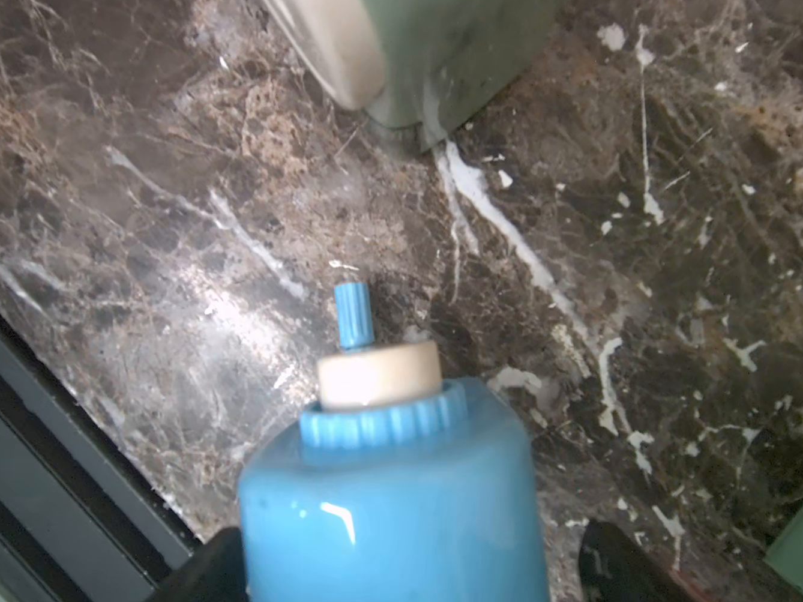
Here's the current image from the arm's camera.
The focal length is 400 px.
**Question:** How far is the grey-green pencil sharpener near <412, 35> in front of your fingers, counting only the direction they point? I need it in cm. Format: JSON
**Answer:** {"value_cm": 2.5}

